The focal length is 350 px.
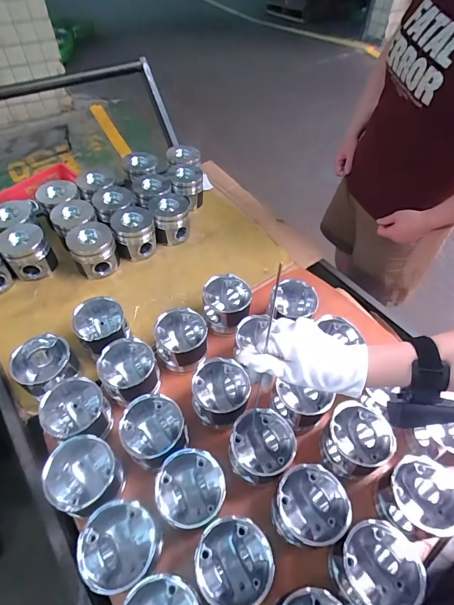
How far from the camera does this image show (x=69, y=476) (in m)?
0.509

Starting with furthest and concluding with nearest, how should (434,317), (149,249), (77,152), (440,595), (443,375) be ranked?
1. (77,152)
2. (434,317)
3. (149,249)
4. (440,595)
5. (443,375)

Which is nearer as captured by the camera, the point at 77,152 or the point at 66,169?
the point at 66,169

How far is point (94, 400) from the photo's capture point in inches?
21.59

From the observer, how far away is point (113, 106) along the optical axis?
218.6 cm

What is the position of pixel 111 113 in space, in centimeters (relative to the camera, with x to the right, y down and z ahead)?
(-71.6, -117.2, 220.1)

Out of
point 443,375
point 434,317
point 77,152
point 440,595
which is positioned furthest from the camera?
point 77,152

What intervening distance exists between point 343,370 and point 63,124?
236.3 centimetres

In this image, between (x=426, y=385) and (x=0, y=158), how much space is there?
238.2 centimetres

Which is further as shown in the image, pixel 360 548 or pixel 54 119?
pixel 54 119

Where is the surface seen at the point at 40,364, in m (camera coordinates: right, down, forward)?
(-0.321, 0.108, 0.611)

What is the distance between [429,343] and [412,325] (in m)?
1.593

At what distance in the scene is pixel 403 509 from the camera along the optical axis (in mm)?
473

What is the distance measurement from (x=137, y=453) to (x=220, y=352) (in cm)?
26.8

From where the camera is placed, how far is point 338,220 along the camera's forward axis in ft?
3.326

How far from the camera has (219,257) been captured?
0.865 metres

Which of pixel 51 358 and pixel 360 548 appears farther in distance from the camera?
pixel 51 358

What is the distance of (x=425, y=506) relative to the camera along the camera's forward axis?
507 millimetres

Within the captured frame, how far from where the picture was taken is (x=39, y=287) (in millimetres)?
778

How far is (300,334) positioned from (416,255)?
2.047 feet

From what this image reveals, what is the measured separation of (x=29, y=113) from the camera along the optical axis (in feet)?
6.732

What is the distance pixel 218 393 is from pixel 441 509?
36.0cm

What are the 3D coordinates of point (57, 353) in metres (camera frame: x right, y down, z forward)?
(-0.295, 0.088, 0.617)
